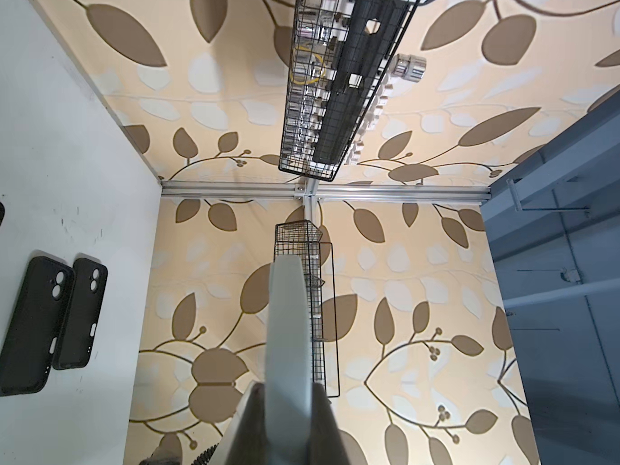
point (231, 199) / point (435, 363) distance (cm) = 68.0
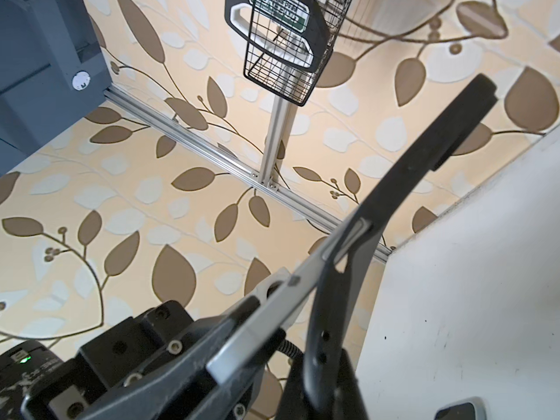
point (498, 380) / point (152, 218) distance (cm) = 78.6
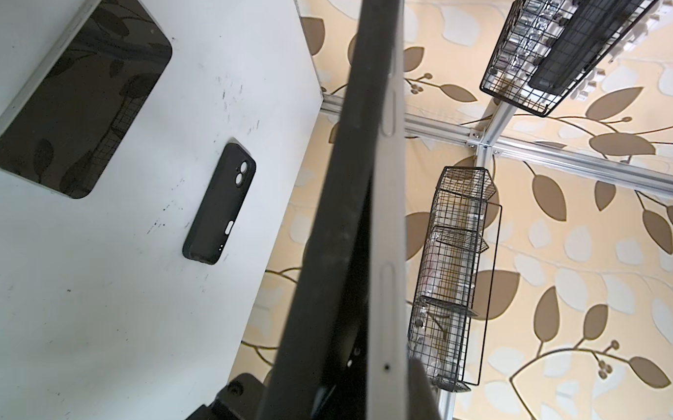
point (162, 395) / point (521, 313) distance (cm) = 63.6
